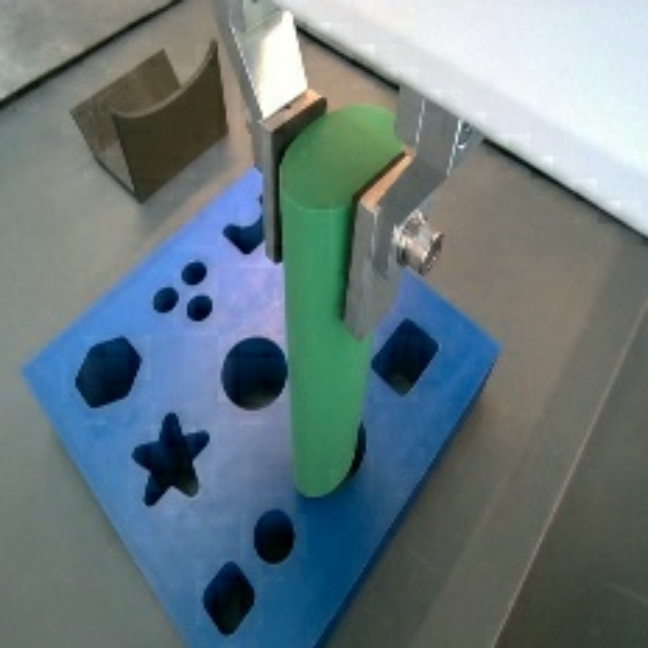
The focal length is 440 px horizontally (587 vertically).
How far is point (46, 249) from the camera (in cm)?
41.0
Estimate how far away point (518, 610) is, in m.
0.262
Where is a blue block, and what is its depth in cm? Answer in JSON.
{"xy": [252, 593], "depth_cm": 23.6}
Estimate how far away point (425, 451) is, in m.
0.259
